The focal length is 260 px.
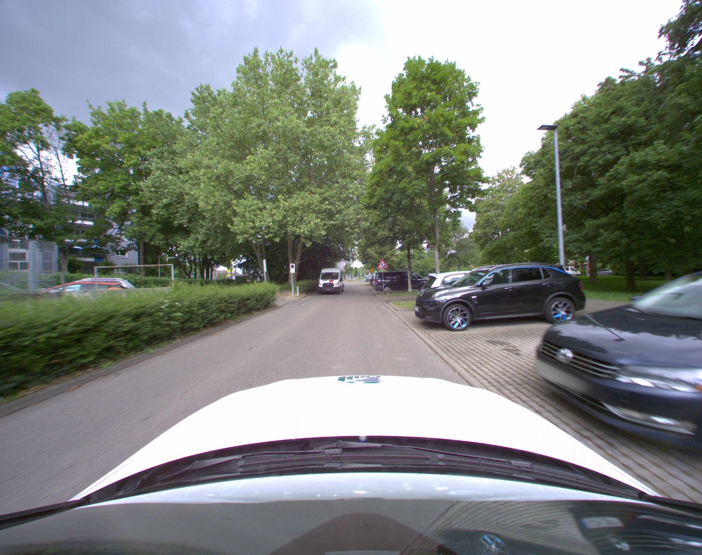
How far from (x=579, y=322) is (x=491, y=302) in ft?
13.0

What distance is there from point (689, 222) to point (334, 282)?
2081 cm

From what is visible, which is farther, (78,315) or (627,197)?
(627,197)

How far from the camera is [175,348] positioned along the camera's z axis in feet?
19.2

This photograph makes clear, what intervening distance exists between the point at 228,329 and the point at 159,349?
2.63m

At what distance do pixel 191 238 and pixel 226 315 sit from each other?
959 inches

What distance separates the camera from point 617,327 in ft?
8.41

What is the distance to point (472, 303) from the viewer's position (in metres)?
6.91

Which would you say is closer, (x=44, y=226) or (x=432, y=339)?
(x=432, y=339)

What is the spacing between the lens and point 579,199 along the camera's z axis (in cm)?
1367

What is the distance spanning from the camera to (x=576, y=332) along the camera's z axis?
9.36 ft

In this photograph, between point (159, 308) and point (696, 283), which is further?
point (159, 308)

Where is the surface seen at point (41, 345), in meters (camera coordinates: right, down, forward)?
(-4.18, 0.91, 3.49)

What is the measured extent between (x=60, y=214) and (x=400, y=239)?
32.8 meters

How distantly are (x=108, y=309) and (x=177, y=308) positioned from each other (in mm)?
1639

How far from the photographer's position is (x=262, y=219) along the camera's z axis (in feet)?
61.1

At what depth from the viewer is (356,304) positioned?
14.8 metres

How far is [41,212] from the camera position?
79.8ft

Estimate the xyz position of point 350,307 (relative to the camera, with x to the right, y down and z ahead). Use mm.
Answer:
(-295, 1578, 13421)

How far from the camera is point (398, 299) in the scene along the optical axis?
54.0 feet

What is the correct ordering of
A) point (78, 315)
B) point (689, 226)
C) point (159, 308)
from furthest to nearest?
point (689, 226) > point (159, 308) > point (78, 315)

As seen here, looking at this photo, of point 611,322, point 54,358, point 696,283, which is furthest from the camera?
point 54,358

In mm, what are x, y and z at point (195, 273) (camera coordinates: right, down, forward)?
(-37610, -567, 61453)
